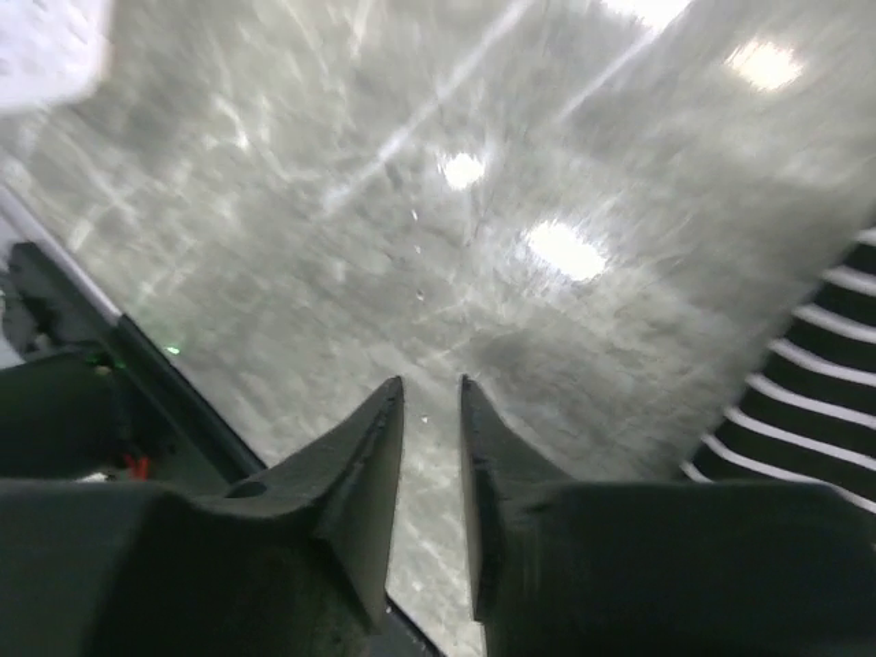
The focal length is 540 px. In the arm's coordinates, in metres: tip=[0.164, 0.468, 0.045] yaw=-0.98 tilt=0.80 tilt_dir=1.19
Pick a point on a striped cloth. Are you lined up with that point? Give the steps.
Striped cloth: at (801, 424)
Spot straight below the gripper: (480, 363)
Offset right in the picture ≈ 0.089 m
Offset up in the picture ≈ -0.002 m
Picture right, in the arm's axes = (cos(yaw), sin(yaw)) = (cos(-0.98), sin(-0.98)) = (0.557, -0.830)
Picture up, in the arm's axes = (-sin(yaw), cos(yaw)) = (0.830, 0.557)
Move = offset right × picture right + offset up × picture up = 0.089 × (0.557, -0.830) + (-0.002) × (0.830, 0.557) = (0.048, -0.075) m
Target = tip + move = (0.164, 0.468) + (0.048, -0.075) = (0.212, 0.393) m
Length of the move = √(0.048² + (-0.075)²) = 0.089 m
Lined up (within 0.02 m)? 0.089 ≥ 0.02, so no
